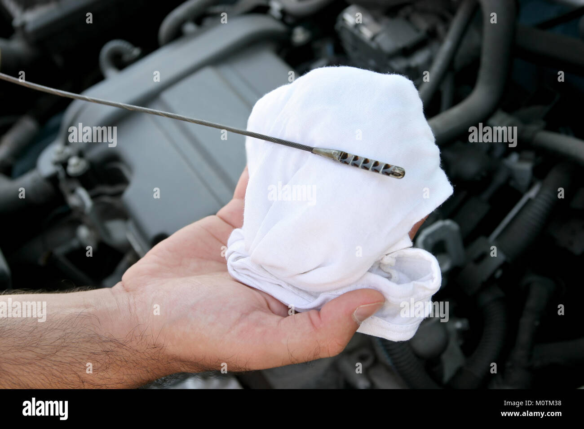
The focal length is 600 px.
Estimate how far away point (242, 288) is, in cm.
42.4
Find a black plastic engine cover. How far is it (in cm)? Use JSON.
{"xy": [174, 144], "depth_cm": 59.7}
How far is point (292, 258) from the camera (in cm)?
39.7
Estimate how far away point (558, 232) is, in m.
0.565
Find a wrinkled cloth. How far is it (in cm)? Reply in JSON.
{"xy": [340, 202], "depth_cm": 38.0}
